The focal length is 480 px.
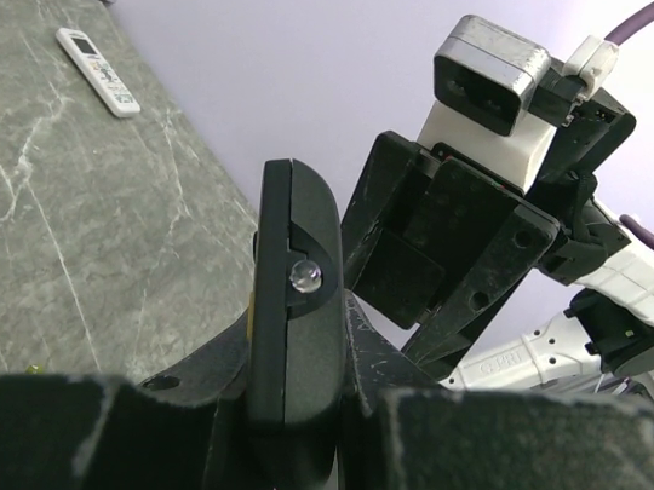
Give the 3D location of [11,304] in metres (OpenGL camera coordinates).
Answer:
(-0.250, -0.047, -0.375)

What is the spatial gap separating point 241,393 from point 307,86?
2.530 feet

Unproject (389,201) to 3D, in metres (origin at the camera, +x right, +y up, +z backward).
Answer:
(0.030, 0.021, -0.225)

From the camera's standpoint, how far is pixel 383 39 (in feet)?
2.439

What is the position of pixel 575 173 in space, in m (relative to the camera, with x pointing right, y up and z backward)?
(0.149, 0.043, -0.280)

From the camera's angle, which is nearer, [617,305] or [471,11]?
[617,305]

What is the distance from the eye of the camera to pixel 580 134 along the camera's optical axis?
0.830 feet

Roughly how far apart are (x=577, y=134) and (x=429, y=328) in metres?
0.139

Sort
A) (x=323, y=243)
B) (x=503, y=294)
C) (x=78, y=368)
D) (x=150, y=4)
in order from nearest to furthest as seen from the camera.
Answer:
(x=323, y=243) < (x=503, y=294) < (x=78, y=368) < (x=150, y=4)

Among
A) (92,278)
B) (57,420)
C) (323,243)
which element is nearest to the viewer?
(57,420)

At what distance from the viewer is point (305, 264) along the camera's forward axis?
0.076 meters

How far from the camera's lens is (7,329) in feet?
1.188

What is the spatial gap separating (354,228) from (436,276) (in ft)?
0.167

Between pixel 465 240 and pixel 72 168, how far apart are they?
1.486 feet

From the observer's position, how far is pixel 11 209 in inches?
16.60

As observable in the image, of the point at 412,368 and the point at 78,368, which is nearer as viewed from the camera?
the point at 412,368

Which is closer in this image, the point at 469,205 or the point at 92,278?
the point at 469,205

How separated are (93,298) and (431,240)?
34.4 centimetres

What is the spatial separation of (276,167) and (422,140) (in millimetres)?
162

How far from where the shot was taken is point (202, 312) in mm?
561

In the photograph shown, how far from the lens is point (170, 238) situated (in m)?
0.587

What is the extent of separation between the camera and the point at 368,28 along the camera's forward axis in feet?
2.439

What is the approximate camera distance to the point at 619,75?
70.4 cm
